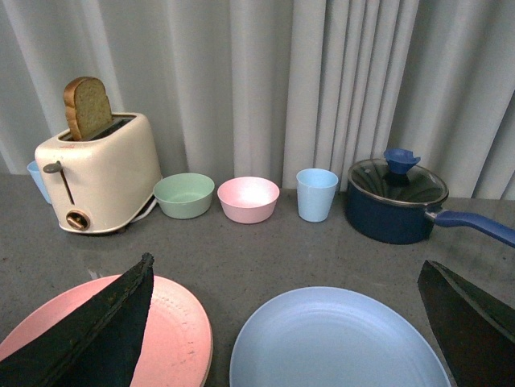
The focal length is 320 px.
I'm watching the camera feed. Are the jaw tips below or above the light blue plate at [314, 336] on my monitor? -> above
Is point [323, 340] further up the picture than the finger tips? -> no
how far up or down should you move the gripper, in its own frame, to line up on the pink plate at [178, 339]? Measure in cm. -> down 26.1 centimetres
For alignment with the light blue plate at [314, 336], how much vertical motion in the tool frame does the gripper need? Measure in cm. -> down 26.8 centimetres
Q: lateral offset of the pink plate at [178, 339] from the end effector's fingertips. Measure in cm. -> left 10.2 centimetres
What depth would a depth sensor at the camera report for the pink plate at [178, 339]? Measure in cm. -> approx. 37.3 centimetres
